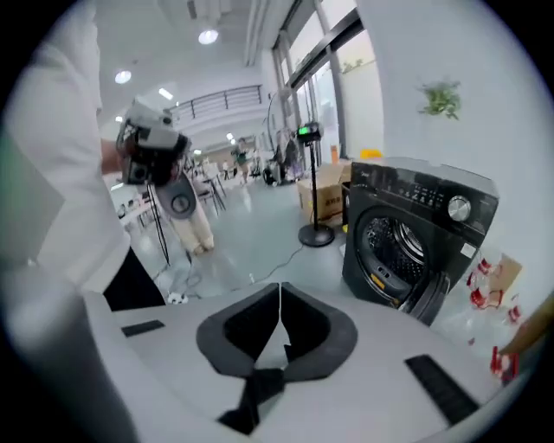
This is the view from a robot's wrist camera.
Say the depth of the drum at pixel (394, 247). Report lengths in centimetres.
It's roughly 52.9 centimetres from the lens.

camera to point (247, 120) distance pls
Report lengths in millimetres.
Estimated at 4187 millimetres.

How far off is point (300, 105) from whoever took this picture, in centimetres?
Point (300, 105) sits about 255.0 centimetres away.

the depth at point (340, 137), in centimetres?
I'd say 179.4 centimetres.

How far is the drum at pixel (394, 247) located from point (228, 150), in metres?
Roughly 5.566 metres.

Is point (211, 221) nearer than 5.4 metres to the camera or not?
yes

